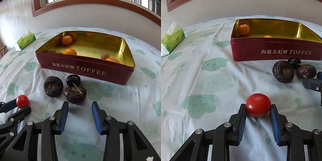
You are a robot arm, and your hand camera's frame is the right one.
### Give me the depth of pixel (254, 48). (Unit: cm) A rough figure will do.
Roughly 18 cm

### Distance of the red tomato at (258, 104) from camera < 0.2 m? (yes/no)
Yes

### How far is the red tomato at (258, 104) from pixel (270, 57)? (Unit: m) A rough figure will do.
Roughly 0.12 m

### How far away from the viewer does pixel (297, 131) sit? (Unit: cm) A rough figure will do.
Roughly 6 cm

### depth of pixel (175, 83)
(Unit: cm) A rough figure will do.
Roughly 18 cm

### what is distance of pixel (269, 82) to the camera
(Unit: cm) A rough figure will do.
Roughly 15 cm

